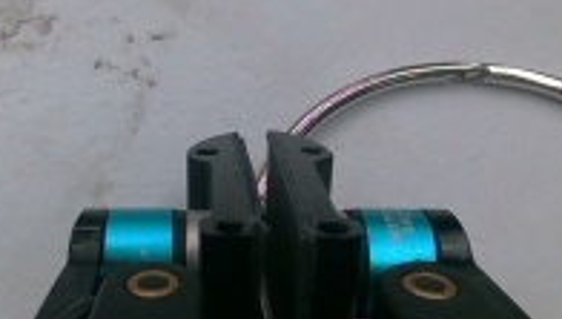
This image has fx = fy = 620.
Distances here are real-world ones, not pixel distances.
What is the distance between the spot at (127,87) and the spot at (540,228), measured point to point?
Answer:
82 millimeters
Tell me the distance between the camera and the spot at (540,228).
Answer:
119 millimeters
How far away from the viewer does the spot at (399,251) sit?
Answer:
82 millimeters
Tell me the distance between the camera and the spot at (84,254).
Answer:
81 millimeters
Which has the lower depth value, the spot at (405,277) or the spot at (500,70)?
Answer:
The spot at (405,277)
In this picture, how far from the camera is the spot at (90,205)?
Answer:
112 millimeters
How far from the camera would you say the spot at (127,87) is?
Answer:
124 millimeters
